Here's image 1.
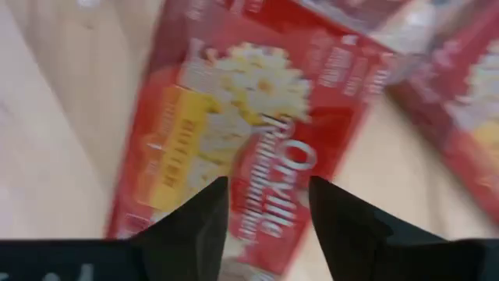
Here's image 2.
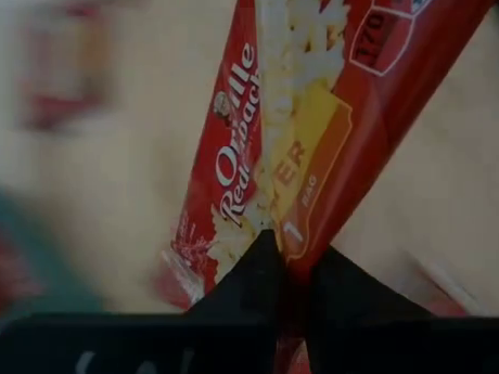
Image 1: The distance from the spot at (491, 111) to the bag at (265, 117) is 122 mm.
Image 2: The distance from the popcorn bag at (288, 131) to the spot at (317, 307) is 46 mm.
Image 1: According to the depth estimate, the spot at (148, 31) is 120 mm from the camera.
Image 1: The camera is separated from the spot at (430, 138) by 137 mm.
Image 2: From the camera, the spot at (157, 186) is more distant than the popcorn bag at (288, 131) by 238 mm.
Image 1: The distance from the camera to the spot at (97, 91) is 124 mm.
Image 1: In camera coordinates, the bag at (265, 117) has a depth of 108 mm.
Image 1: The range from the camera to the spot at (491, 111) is 130 mm.
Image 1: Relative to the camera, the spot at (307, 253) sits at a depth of 146 mm.
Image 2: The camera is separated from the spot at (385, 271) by 267 mm.
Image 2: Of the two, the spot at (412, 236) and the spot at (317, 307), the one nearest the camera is the spot at (317, 307).
